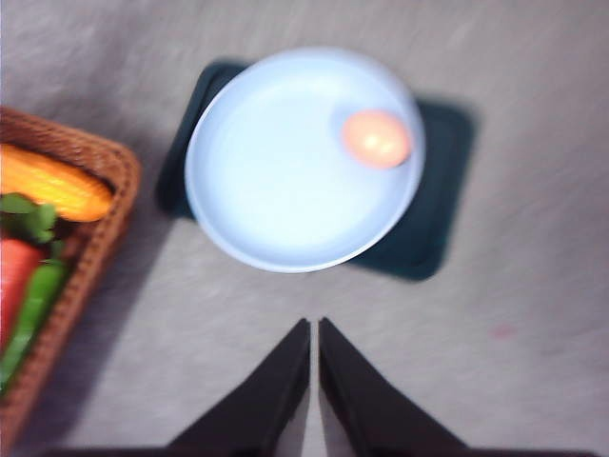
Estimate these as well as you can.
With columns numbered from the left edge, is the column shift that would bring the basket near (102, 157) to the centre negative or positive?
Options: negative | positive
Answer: positive
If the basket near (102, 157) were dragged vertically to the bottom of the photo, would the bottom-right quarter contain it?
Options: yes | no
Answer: no
